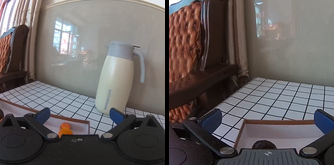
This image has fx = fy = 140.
[request] At what distance from the camera does the dark fruit @ (263, 144) appear?
A. 51.4 centimetres B. 21.4 centimetres C. 33.1 centimetres D. 13.8 centimetres
[reply] B
[request] Please report the distance between the lens and the box @ (280, 121).
A. 15.4 centimetres B. 24.8 centimetres
[reply] B
[request] Who's farther from the camera here, the surface at (233, 136) or the surface at (182, 87)?
A. the surface at (233, 136) B. the surface at (182, 87)
[reply] B
[request] At what distance from the camera does the surface at (233, 131) appear?
A. 30.0 centimetres B. 57.0 centimetres
[reply] A
